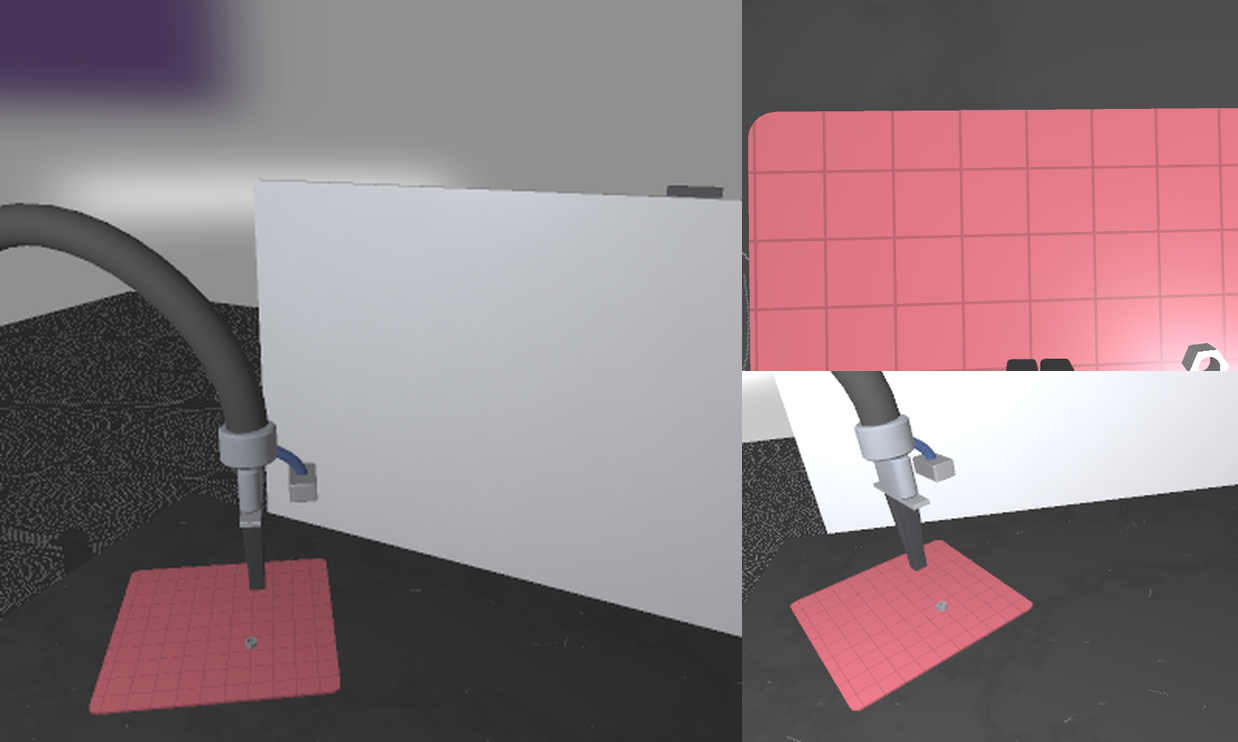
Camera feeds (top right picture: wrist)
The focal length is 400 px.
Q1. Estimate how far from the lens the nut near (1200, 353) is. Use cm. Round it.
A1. 14 cm

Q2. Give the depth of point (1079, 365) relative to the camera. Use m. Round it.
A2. 0.15 m

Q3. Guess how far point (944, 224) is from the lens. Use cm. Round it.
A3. 15 cm

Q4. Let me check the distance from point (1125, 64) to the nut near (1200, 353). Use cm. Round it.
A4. 11 cm

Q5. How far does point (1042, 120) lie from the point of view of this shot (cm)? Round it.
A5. 15 cm

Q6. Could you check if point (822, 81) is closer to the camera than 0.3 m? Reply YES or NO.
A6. YES

